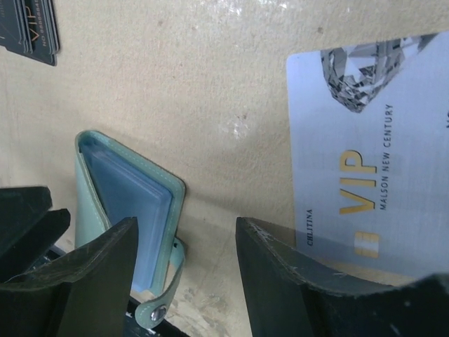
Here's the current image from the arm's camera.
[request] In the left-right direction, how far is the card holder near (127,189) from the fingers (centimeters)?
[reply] 3.3 left
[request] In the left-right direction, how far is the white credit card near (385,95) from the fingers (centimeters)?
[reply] 6.5 right
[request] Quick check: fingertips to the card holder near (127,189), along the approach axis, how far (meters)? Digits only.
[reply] 0.030
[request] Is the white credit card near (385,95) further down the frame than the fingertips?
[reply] no
